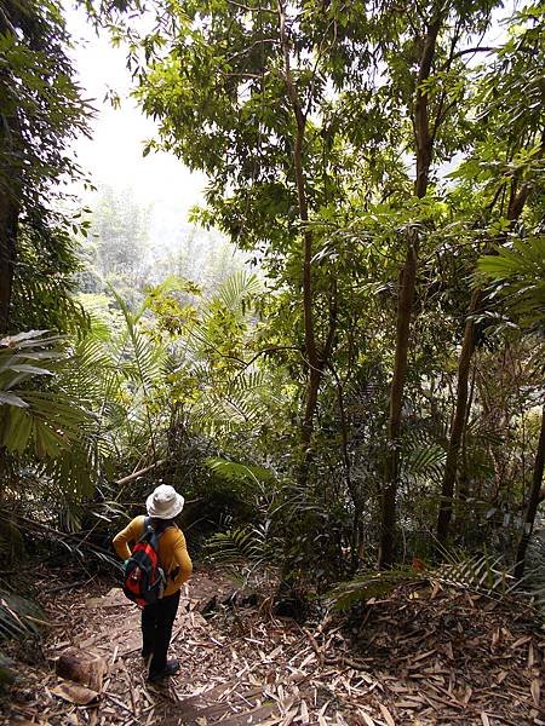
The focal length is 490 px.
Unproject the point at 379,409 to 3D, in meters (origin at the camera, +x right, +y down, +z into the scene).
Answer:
(0.79, 0.35, 3.67)

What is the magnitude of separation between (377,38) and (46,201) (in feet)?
8.41

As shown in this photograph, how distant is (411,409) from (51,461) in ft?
8.35

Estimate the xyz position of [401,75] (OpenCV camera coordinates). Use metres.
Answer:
(0.90, -2.00, 3.44)

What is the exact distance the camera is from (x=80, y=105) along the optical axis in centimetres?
253

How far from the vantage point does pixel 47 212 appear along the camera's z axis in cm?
311

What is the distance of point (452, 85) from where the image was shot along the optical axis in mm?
2725

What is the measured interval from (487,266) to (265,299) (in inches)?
109

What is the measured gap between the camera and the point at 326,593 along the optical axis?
314 cm

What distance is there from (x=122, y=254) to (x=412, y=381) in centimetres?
2114

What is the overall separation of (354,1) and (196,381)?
315 cm

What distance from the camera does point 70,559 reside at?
14.4 ft

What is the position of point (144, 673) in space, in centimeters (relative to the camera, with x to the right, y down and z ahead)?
(-72, 176, 280)

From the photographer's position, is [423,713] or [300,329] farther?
[300,329]

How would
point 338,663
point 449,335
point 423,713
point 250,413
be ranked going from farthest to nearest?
1. point 250,413
2. point 449,335
3. point 338,663
4. point 423,713

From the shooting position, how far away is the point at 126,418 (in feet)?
17.1

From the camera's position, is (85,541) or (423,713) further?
(85,541)

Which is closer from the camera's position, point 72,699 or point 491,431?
point 72,699

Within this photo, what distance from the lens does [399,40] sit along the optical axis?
3637mm

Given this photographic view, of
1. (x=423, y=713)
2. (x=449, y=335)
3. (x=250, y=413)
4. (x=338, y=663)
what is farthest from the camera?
(x=250, y=413)

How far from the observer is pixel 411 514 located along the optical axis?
11.7 ft

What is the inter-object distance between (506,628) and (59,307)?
132 inches

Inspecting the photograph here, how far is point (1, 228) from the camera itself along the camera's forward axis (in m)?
2.85
